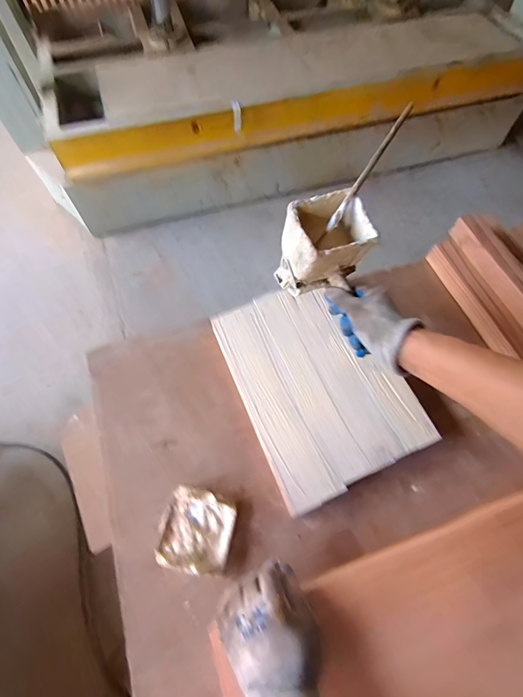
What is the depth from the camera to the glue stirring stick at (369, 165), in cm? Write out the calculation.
Edge pixels: (413, 104), (326, 233)
Physical span across the view ≈ 21.8 cm
Apparent span = √((413 - 326)² + (233 - 104)²) = 156 px
Focal length ≈ 350 px
Depth = focal length × physical span / apparent span = 350 × 21.8 / 156 = 48.9 cm
